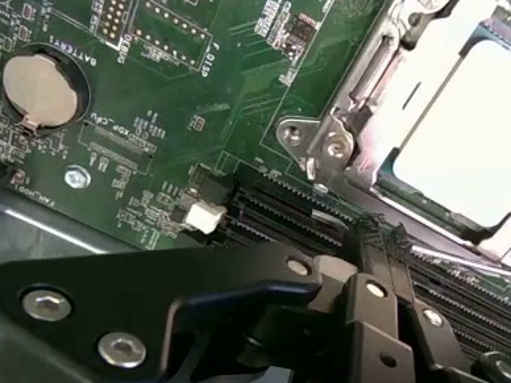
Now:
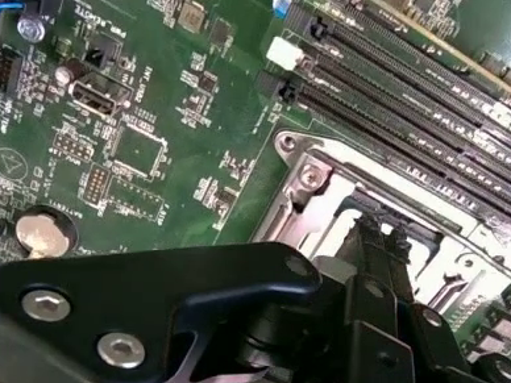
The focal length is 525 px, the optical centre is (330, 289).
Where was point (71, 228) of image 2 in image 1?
[81, 82]
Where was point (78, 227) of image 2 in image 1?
[90, 80]
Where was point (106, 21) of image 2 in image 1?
out of view
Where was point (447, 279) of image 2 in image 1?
out of view
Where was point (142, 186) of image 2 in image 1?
[182, 12]
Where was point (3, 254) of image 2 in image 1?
out of view
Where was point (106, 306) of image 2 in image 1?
on the gripper
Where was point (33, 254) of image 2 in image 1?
[28, 120]
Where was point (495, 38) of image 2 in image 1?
out of view
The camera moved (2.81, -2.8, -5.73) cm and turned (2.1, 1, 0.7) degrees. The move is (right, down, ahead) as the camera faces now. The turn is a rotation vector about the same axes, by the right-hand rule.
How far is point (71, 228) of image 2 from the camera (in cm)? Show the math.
Match in image 1: (81, 82)
Lens distortion: small
Without the rotation = (81, 82) rotated by (-2.1, -1, -0.7) degrees = (71, 105)
Parallax in y = 105 - 228 = -123 px
Pixels from centre = 105 - 289 = -184 px
Depth = (focal length * move down - pixels from centre * move ahead) / parallax = (525 * (-2.8) - (-184) * (-5.73)) / (-123) = (-1470 - 1054.32) / (-123) = -2524.32 / (-123) = 20.5 cm
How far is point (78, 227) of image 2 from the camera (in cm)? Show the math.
Match in image 1: (90, 80)
Lens distortion: small
Without the rotation = (90, 80) rotated by (-2.1, -1, -0.7) degrees = (80, 103)
Parallax in y = 103 - 227 = -124 px
Pixels from centre = 103 - 289 = -186 px
Depth = (focal length * move down - pixels from centre * move ahead) / parallax = (525 * (-2.8) - (-186) * (-5.73)) / (-124) = (-1470 - 1065.78) / (-124) = -2535.78 / (-124) = 20.4 cm
